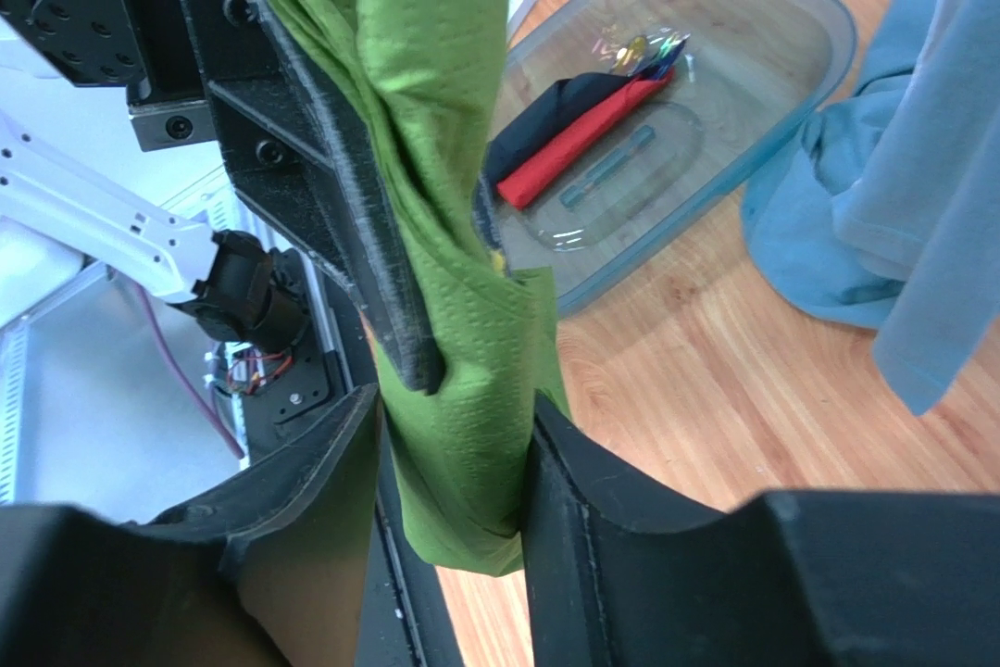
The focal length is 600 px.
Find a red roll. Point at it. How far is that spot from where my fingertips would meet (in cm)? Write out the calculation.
Where the fingertips would meet: at (441, 400), depth ≈ 14.9 cm
Red roll: at (540, 169), depth ≈ 55.3 cm
Ahead = object depth - fingertip depth = 55.3 - 14.9 = 40.4 cm
Right of the fingertips ≈ 9.0 cm
Down from the fingertips ≈ -16.7 cm
Straight-line distance = √(ahead² + right² + down²) = √(40.4² + 9.0² + (-16.7)²) = 44.6 cm
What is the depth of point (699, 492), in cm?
41.9
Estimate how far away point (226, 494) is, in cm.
8.4
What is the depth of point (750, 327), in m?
0.447
